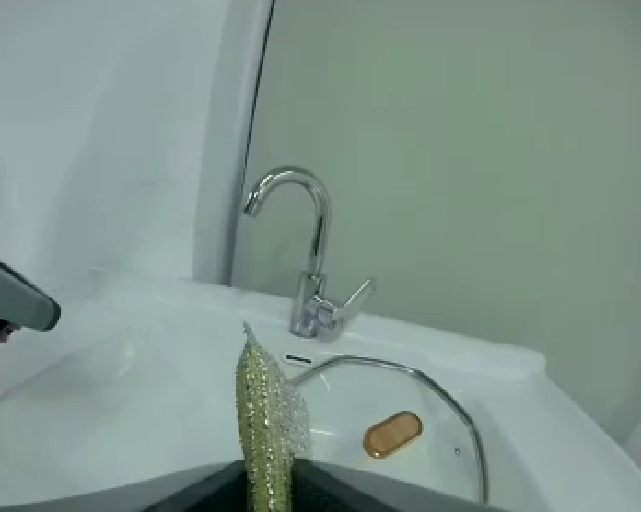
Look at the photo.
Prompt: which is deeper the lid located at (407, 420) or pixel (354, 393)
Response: Pixel (354, 393).

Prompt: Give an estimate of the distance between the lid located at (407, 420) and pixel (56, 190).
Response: Approx. 0.909 meters.

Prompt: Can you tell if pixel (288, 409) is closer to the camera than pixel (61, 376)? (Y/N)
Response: Y.

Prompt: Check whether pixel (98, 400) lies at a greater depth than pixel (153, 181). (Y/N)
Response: N.

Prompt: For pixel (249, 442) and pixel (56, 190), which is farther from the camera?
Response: Pixel (56, 190).

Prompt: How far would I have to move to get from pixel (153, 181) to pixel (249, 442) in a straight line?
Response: Approx. 0.589 meters.

